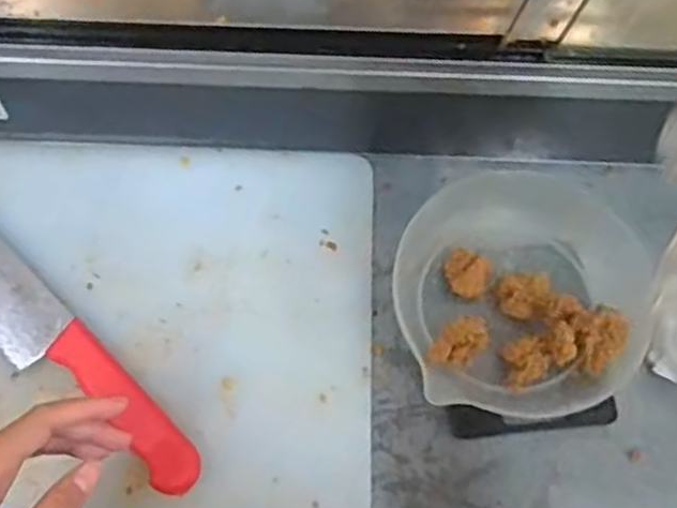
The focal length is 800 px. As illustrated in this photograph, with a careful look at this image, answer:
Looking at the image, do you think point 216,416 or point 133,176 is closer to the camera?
point 216,416

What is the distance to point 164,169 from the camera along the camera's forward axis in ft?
1.886

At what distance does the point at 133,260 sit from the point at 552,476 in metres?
0.312

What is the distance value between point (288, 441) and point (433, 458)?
9.3cm

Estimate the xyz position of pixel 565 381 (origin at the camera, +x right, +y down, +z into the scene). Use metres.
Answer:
(0.140, 0.080, 0.523)

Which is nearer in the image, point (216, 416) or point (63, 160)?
point (216, 416)

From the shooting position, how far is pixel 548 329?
517 millimetres

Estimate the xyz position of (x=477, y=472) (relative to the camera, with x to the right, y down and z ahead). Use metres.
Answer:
(0.087, 0.139, 0.522)

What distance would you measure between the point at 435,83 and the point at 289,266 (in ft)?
0.511

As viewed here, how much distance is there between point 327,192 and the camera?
57.8 centimetres

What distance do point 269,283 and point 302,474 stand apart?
0.429ft

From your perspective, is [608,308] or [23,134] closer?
[608,308]

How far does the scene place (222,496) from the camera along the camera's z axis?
0.503 m

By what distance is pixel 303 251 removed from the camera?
0.563m

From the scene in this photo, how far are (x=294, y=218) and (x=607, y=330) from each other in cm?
21.6

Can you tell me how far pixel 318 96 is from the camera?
59.3 cm

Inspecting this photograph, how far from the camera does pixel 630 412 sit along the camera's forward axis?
54.4 cm

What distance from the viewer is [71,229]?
0.551 meters

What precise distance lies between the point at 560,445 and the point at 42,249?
0.372 m

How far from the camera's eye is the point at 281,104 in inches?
23.48

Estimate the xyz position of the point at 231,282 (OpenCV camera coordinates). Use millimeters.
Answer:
(-75, 20, 551)
